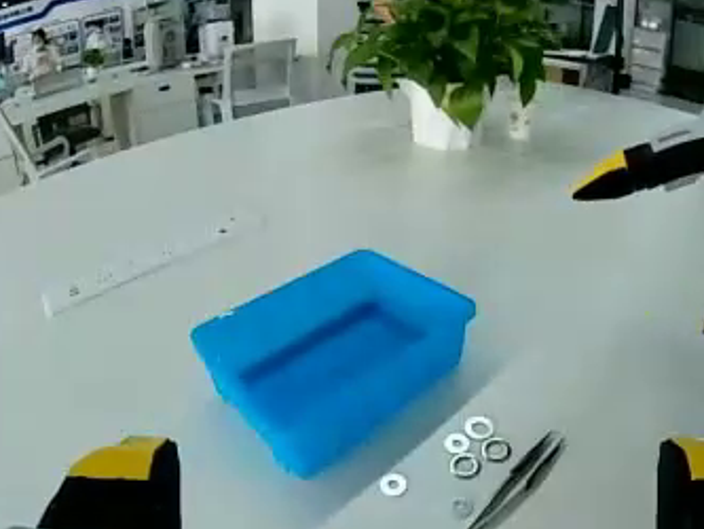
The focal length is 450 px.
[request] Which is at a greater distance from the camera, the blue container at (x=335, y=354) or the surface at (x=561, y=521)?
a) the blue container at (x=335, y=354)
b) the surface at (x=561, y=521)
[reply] a
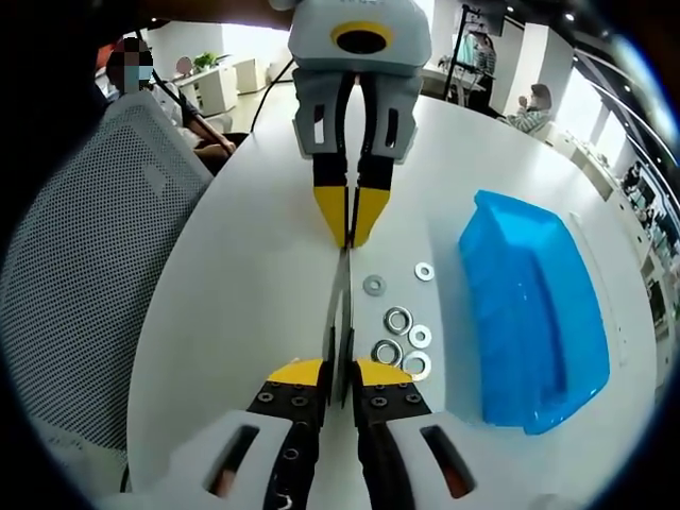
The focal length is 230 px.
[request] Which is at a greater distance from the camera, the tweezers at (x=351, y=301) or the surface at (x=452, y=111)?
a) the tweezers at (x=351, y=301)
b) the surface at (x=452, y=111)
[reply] b
